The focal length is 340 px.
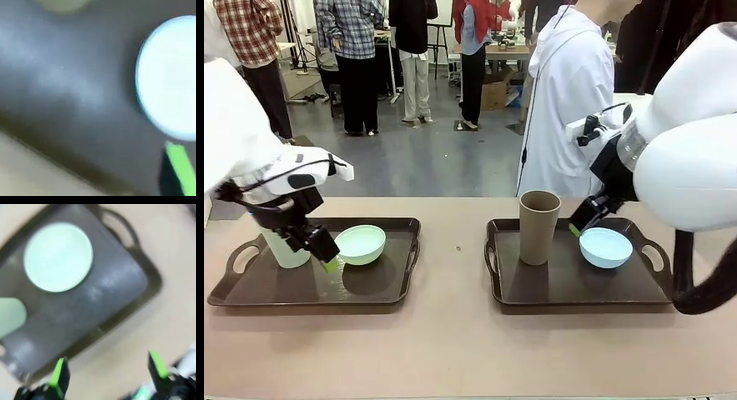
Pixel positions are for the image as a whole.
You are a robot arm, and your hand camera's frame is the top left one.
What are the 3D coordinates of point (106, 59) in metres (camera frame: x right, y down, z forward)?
(0.009, -0.040, 0.355)

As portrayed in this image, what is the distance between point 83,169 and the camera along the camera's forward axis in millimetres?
354

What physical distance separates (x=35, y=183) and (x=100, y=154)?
0.075 m

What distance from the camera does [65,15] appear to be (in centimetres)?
34.4

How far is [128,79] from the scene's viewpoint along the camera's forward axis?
1.186 ft

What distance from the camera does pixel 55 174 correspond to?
358mm

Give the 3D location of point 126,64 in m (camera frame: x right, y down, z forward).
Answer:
(0.030, -0.034, 0.360)

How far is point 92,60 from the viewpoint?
353mm

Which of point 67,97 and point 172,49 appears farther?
point 67,97

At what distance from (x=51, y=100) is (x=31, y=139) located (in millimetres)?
44

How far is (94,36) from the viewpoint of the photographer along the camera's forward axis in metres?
0.351

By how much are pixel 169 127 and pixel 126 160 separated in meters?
0.075

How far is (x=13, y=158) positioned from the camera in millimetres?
348

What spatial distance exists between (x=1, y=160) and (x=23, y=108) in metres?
0.060

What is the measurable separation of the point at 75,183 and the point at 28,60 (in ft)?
0.458

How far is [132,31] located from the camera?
0.360 meters

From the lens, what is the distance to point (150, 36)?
0.365 m

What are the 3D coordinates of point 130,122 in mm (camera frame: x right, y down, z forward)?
(34, 26, 365)

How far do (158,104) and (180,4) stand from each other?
0.128 metres

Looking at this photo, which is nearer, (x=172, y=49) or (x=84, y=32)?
(x=172, y=49)

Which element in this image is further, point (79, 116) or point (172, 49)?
point (79, 116)
